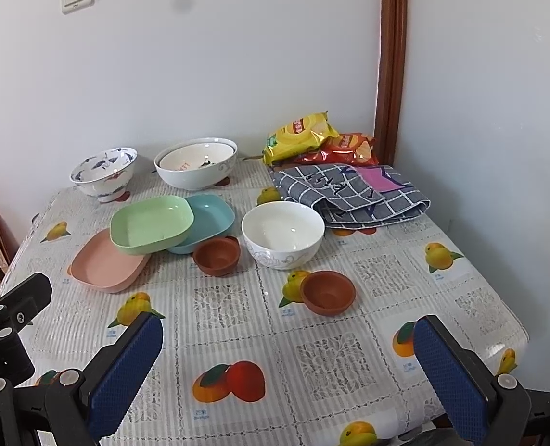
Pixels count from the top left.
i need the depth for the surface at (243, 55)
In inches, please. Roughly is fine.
Roughly 26 inches from the viewpoint.

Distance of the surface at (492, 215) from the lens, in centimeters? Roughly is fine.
That's 49 centimeters.

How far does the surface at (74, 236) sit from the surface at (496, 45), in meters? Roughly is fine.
approx 0.93 meters

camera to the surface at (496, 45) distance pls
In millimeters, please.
About 373 millimeters from the camera.

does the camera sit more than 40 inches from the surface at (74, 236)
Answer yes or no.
no

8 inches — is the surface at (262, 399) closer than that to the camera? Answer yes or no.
no

